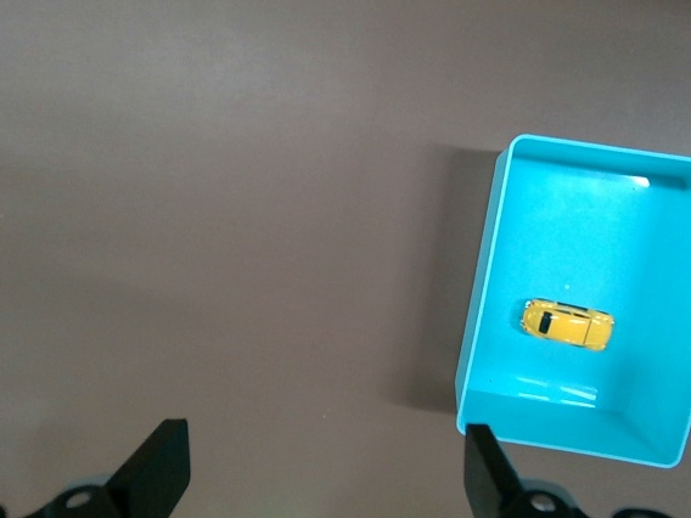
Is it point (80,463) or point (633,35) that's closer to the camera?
point (633,35)
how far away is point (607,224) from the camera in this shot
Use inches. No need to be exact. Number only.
22
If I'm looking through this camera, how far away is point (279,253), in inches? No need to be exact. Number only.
24
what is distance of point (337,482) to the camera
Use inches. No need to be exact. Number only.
25
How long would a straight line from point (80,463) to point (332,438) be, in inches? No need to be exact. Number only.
14
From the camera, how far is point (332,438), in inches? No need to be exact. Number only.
25
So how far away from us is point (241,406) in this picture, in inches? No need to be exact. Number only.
25
